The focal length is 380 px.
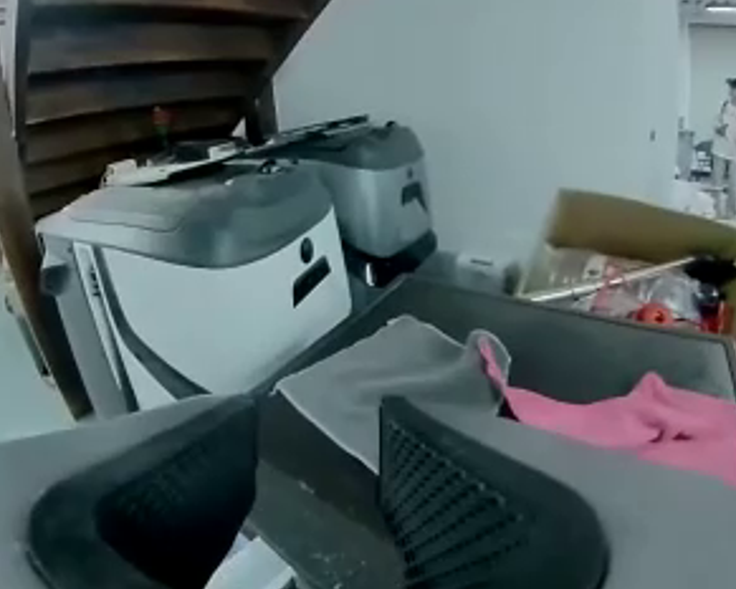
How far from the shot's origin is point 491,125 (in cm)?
131.6

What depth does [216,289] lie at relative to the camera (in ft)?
1.954

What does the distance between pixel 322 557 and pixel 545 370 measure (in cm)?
35.5

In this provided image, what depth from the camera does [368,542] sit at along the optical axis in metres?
0.330

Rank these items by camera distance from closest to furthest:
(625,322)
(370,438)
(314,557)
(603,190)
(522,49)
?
(314,557) < (370,438) < (625,322) < (522,49) < (603,190)

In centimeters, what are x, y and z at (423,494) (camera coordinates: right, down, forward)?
(1.5, 5.2, 9.8)

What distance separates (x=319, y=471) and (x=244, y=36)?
1.723 meters

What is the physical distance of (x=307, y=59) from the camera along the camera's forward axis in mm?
1549

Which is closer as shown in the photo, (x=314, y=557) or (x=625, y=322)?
(x=314, y=557)

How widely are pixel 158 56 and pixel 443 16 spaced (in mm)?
1111

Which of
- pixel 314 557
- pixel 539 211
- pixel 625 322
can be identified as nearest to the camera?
pixel 314 557

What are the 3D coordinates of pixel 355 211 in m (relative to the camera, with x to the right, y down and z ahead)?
(-0.038, -0.264, 1.194)

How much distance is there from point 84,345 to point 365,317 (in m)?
0.675

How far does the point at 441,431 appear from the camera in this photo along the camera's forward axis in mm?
97

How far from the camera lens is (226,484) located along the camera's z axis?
0.337 feet

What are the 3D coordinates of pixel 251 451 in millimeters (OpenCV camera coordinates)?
(-34, 49, 112)

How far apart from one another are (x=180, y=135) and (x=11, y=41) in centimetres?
97.7

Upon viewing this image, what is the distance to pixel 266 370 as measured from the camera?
70.9 centimetres

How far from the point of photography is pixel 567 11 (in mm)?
994

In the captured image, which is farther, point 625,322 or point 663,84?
point 663,84

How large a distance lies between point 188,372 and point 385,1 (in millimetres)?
1490

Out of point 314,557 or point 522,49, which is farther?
point 522,49

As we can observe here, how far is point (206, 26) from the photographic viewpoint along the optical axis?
122.0 cm
